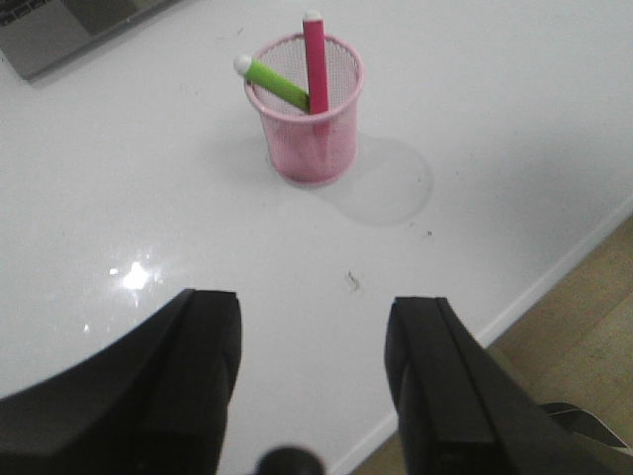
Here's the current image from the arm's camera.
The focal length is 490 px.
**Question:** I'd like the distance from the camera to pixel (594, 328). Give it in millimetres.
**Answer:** Looks like 1064 mm.

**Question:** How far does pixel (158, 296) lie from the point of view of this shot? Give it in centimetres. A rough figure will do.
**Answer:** It's about 39 cm away.

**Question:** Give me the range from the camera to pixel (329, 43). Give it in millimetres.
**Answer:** I'd say 371 mm.

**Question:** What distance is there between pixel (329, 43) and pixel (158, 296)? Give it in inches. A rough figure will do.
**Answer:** Around 9 in, point to point.

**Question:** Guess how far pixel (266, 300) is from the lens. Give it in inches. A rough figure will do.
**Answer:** I'd say 15 in.

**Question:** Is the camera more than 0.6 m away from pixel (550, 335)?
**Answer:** Yes

